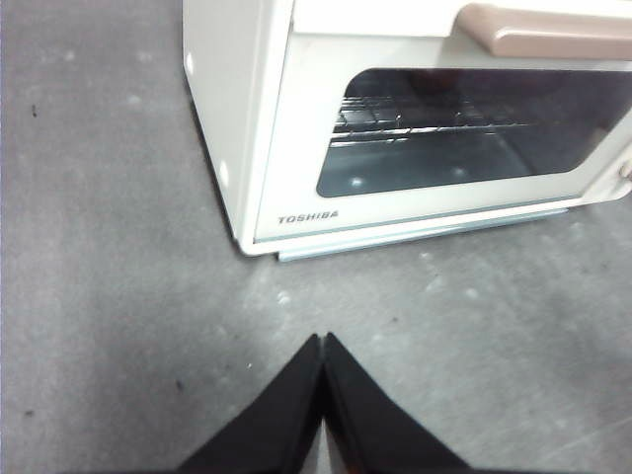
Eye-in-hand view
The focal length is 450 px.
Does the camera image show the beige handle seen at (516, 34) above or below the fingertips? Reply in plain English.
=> The beige handle seen at (516, 34) appears above the fingertips in the camera image.
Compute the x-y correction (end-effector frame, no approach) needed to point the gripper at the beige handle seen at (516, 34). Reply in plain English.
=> 78 millimeters right and 84 millimeters up in the gripper's own frame.
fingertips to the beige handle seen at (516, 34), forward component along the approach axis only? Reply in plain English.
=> 97 millimeters or so.
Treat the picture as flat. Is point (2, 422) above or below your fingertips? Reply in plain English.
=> Point (2, 422) appears below the fingertips in the picture.
